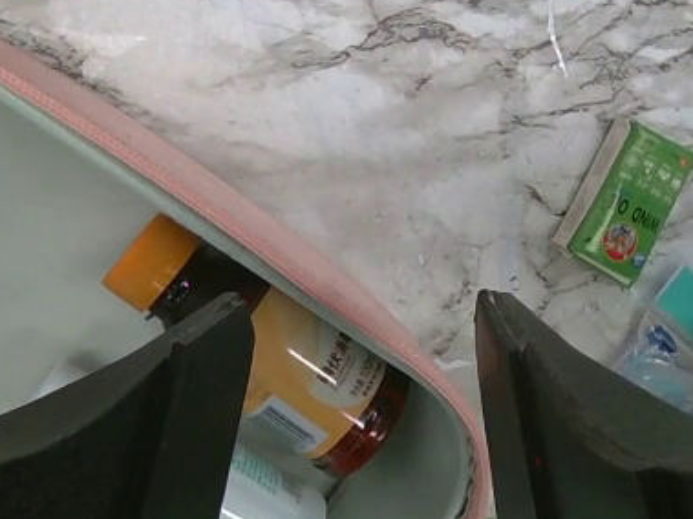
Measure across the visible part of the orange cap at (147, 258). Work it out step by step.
Physical size ≈ 1.7 cm
Opposite edges: (129, 244), (172, 279)
Size in the image = √((172 − 129)² + (279 − 244)²) = 55 px
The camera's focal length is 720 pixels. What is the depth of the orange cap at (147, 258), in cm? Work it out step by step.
Distance = focal length × physical size ÷ size in the image = 720 × 1.7 ÷ 55 = 22.3 cm
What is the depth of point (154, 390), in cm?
9.2
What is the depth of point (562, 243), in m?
0.277
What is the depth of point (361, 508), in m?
0.237
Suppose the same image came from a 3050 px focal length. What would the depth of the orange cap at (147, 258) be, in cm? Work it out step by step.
Distance = focal length × physical size ÷ size in the image = 3050 × 1.7 ÷ 55 = 94.3 cm
